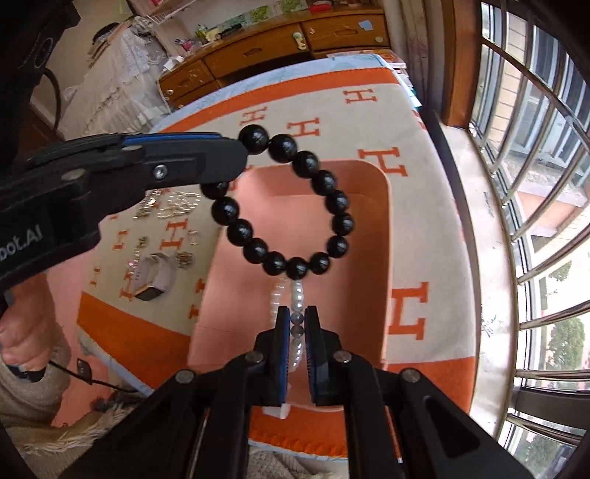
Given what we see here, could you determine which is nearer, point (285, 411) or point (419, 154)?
point (285, 411)

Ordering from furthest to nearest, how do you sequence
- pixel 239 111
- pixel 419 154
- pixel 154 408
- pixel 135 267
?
pixel 239 111
pixel 135 267
pixel 419 154
pixel 154 408

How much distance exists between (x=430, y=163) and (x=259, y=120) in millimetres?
258

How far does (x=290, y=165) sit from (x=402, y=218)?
10.7cm

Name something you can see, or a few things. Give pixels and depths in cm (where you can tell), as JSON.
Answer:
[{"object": "watch", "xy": [151, 276], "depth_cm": 24.1}, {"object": "tray", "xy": [369, 228], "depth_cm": 18.3}, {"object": "white pearl bracelet", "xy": [297, 295]}]

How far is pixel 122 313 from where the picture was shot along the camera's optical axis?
0.252 metres

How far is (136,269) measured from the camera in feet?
0.825

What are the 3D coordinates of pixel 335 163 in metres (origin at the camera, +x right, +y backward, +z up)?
(0.031, -0.169, 0.073)

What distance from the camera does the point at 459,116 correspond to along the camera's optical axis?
1.797 feet

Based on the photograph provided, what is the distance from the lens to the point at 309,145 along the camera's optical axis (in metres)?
0.249

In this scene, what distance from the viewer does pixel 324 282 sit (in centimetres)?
18.0

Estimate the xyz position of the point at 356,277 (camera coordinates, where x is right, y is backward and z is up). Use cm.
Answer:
(4.7, -17.2, -1.8)

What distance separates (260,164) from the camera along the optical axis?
262 millimetres

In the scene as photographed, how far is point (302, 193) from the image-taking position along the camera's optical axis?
216 millimetres

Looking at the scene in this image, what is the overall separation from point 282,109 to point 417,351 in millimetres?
360

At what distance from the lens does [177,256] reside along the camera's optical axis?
247 millimetres

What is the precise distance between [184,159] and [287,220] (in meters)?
0.150

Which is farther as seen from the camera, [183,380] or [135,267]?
[135,267]
